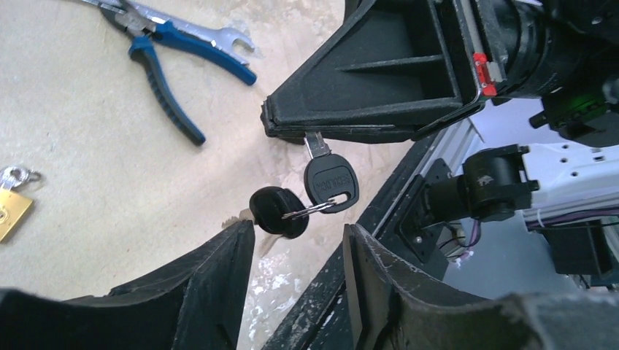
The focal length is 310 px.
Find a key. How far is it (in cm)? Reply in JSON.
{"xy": [329, 178], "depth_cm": 12.8}
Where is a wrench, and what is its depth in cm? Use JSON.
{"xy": [222, 36], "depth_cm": 35.4}
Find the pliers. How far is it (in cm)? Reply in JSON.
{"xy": [144, 30], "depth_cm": 29.2}
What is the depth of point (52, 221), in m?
0.223
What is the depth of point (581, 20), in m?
0.156
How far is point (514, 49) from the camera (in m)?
0.163
